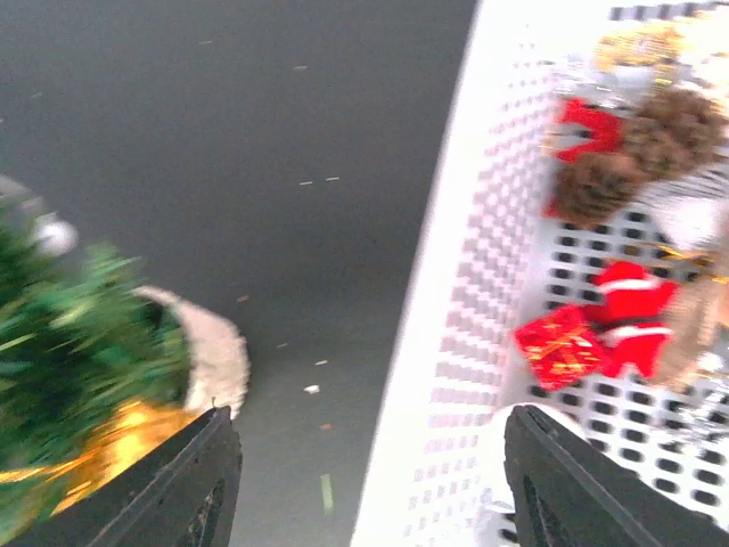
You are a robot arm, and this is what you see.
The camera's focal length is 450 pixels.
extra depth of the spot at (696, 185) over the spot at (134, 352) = 8.2 centimetres
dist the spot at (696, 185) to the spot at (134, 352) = 27.5 centimetres
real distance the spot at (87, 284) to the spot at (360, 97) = 24.6 centimetres
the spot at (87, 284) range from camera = 13.8 centimetres
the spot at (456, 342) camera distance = 18.3 centimetres
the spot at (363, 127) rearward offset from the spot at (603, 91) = 7.0 centimetres
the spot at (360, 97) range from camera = 32.6 centimetres
